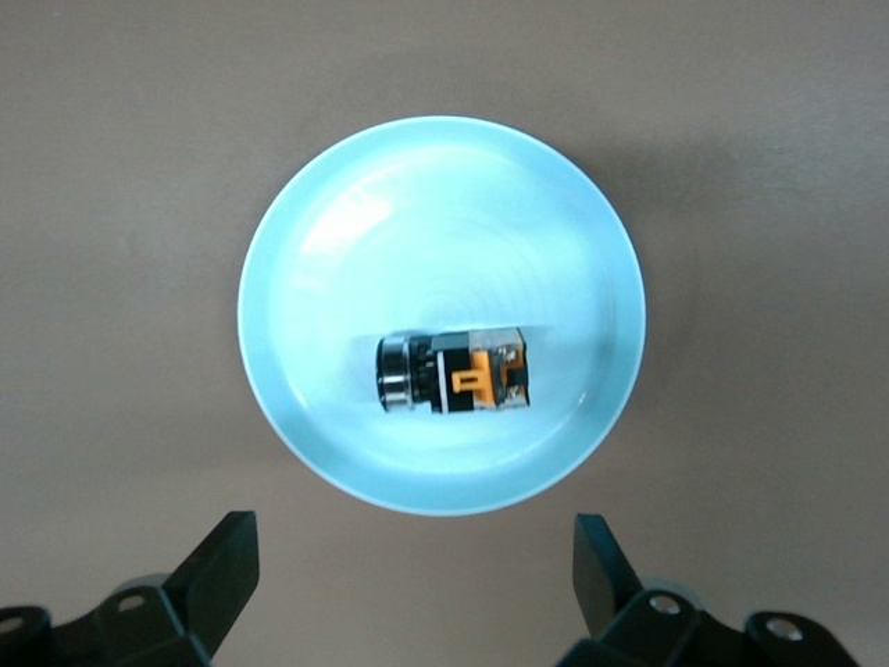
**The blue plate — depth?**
24.6 centimeters

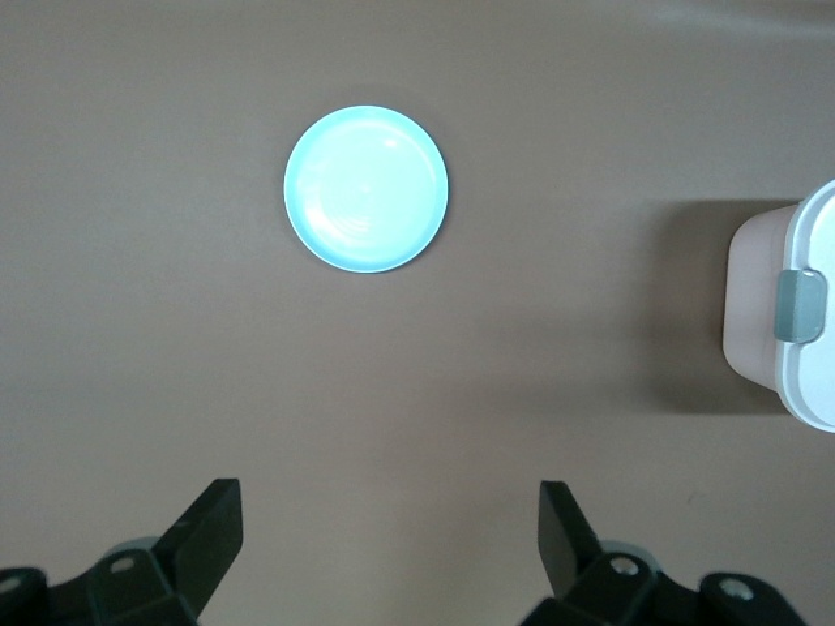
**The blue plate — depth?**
58.2 centimeters

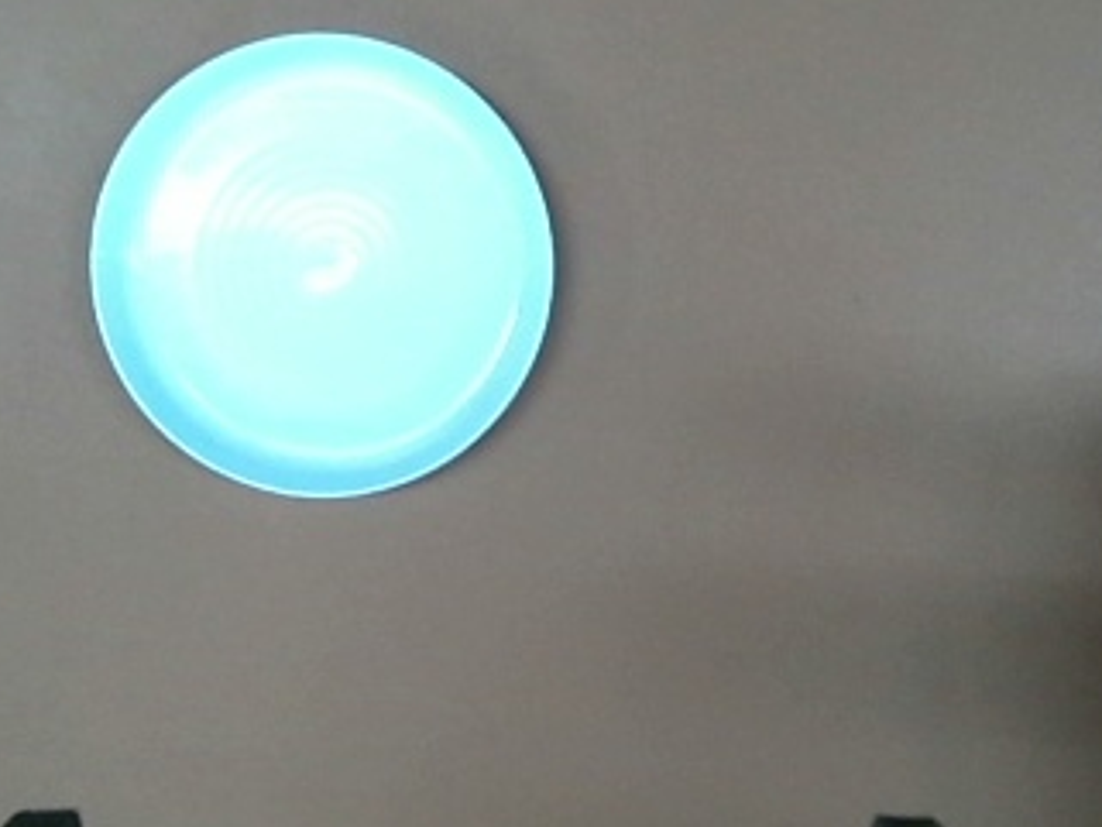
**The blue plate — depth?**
54.5 centimeters

